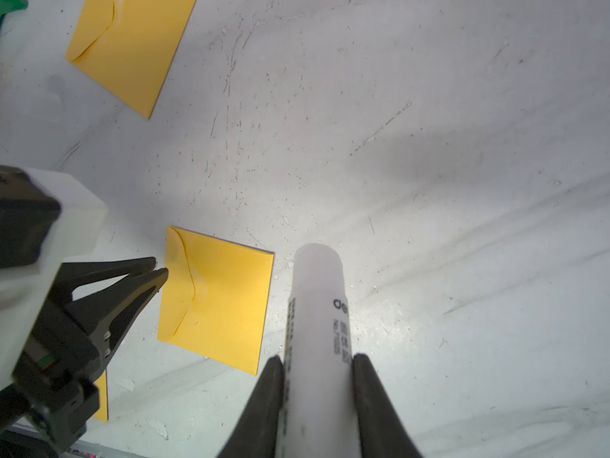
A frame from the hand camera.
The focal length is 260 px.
Question: Is the white block at (76, 214) or the spot at (83, 279) the nearer one?
1) the white block at (76, 214)
2) the spot at (83, 279)
Answer: 1

Question: Depth reading at the glue stick at (318, 285)?
1) 98 mm
2) 184 mm
Answer: 1

Question: Estimate the camera's range to the spot at (602, 352).
1) 363 mm
2) 166 mm
3) 794 mm
4) 76 mm
Answer: 2

Question: From the camera's viewpoint, is the spot at (134, 314) closer in than the spot at (18, 270)?
1) Yes
2) No
Answer: 2

Question: distance camera the spot at (609, 405)
1) 168 mm
2) 367 mm
3) 801 mm
Answer: 1

Question: Estimate the distance from the camera to the spot at (428, 154).
1) 69 mm
2) 181 mm
3) 112 mm
4) 42 mm
Answer: 2

